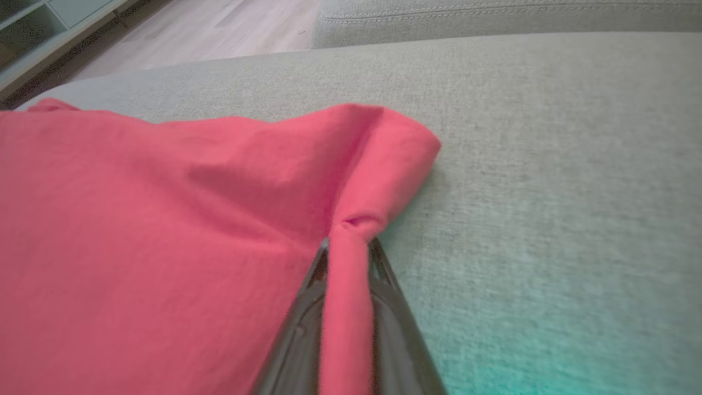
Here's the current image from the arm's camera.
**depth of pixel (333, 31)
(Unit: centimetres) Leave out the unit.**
38.7

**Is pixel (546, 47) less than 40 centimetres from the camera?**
yes

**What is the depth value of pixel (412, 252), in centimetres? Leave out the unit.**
9.8

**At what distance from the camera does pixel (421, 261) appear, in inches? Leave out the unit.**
3.8

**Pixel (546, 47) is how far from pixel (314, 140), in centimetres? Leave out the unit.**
17.1

